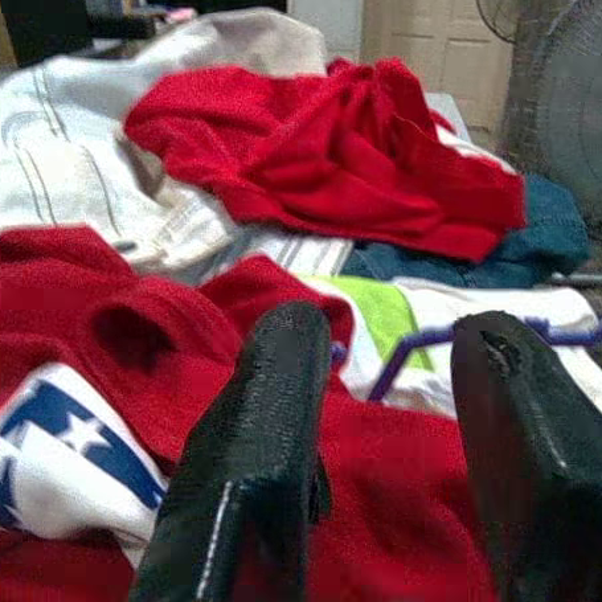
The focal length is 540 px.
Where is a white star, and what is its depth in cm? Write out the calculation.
Position in the image: (82, 434)
Edges: (69, 425), (106, 445)
Size in pixels = √((106 − 69)² + (445 − 425)²) = 42 px
Actual size ≈ 1.2 cm
Distance = focal length × actual size / size in pixels = 540 × 1.2 / 42 = 15.4 cm
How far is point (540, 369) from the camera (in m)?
0.075
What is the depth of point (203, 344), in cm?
19.0
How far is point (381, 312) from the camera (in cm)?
25.5
